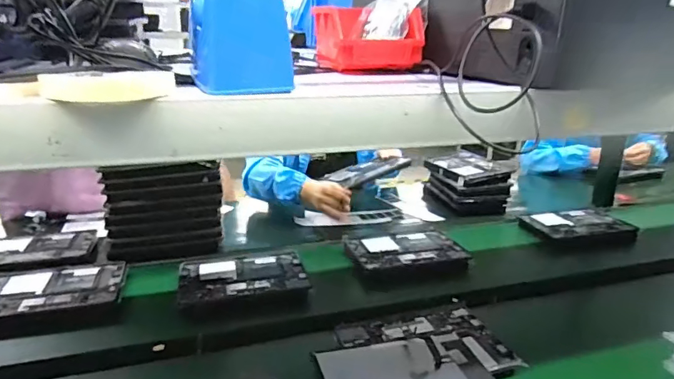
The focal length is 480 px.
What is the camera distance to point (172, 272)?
3.216 feet

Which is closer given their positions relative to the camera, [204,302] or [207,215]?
[204,302]

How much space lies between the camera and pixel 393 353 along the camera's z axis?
2.431 ft

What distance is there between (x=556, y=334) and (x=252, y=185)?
85.7 cm

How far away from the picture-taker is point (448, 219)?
1329 millimetres

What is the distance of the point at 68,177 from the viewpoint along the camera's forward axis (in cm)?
123.6

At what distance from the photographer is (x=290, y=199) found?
1.228 m

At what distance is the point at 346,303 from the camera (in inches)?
37.88

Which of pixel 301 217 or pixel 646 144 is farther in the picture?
pixel 646 144

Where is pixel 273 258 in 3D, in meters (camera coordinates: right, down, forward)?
(-0.139, 0.152, 1.042)

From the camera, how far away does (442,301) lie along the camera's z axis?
3.021ft

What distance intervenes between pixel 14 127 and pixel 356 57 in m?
0.344

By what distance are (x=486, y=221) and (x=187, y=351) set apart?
895 millimetres

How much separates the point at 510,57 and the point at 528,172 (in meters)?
1.476

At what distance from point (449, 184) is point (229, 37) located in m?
1.115

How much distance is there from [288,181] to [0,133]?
3.079 ft

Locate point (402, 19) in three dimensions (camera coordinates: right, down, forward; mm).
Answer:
(80, -205, 578)

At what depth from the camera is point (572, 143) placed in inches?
69.92

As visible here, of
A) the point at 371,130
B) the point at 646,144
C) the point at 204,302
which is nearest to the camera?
the point at 371,130

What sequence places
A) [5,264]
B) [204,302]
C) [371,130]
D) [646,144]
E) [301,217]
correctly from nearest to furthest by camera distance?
1. [371,130]
2. [204,302]
3. [5,264]
4. [301,217]
5. [646,144]

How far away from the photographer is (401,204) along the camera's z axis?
1.571 meters

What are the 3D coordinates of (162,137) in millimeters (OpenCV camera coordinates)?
(-133, -39, 359)

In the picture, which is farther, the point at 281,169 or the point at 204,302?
the point at 281,169
